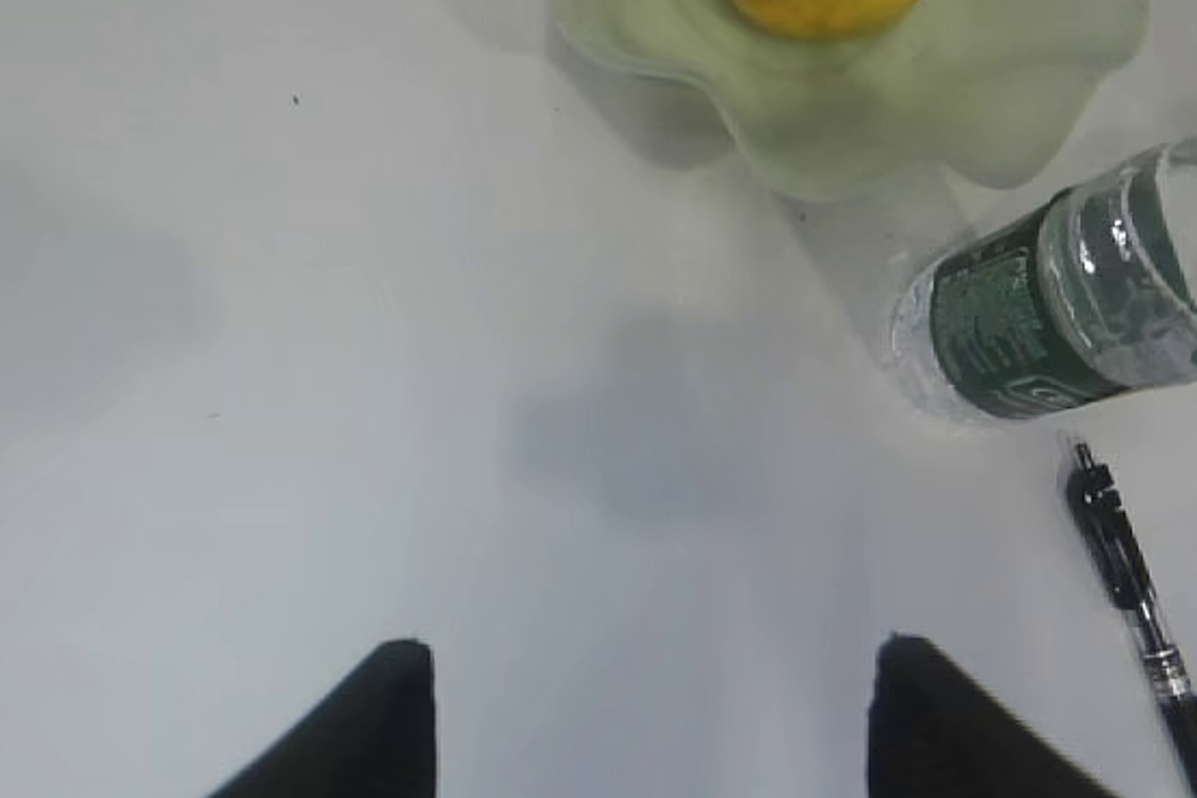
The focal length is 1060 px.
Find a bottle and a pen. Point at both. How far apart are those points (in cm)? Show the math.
Bottle: pixel (1176, 271), depth ≈ 25.4 cm
Pen: pixel (1094, 498), depth ≈ 36.7 cm
Difference in the image plane ≈ 6.7 cm
Depth difference = 36.7 - 25.4 = 11.3 cm
Total distance = √(difference in the image plane² + depth difference²) = √(6.7² + 11.3²) = 13.1 cm
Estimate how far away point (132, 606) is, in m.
0.278
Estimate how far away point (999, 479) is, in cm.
36.5
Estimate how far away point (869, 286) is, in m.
0.360
